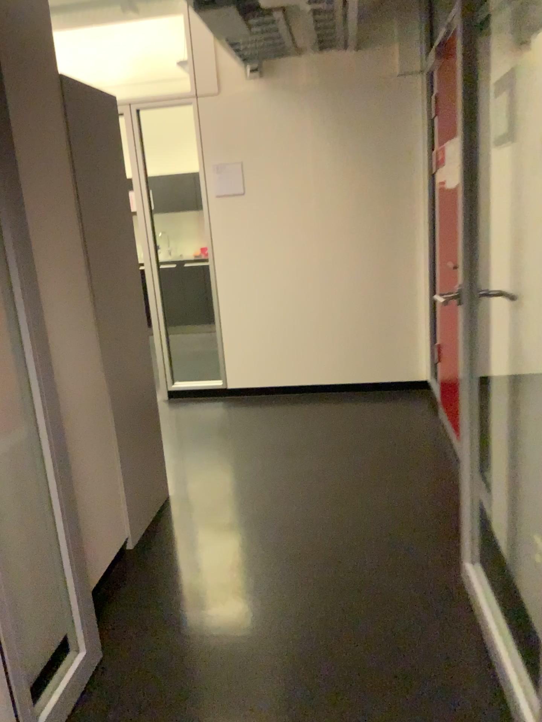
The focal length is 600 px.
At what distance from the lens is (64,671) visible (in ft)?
5.81

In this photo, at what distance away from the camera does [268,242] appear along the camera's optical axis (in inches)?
169

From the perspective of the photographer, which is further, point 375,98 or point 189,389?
point 189,389

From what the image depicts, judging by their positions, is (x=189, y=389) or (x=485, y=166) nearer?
(x=485, y=166)

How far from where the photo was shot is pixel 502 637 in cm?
174

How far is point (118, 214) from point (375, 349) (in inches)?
93.4

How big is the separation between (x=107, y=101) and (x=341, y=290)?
2.24 meters

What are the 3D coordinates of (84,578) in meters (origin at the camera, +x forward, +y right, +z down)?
(1.96, -0.60, 0.73)

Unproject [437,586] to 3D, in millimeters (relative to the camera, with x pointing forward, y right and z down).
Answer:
(2143, 596, 830)

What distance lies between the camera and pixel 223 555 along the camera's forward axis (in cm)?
245

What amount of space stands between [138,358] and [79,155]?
905 mm

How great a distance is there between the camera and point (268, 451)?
3.50m

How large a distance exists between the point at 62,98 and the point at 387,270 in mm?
2589

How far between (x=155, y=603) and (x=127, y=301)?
4.03 feet

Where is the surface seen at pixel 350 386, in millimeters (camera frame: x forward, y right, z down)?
(4461, 593, 247)

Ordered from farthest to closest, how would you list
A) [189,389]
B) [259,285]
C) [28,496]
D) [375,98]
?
1. [189,389]
2. [259,285]
3. [375,98]
4. [28,496]

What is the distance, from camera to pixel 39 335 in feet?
5.48

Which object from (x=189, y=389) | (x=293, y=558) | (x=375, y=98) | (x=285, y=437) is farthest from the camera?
(x=189, y=389)

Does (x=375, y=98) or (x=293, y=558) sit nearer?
(x=293, y=558)

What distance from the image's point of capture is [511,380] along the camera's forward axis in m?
1.97

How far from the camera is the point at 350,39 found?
3773 millimetres

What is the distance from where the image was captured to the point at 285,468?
3250mm

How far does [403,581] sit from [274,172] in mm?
2912
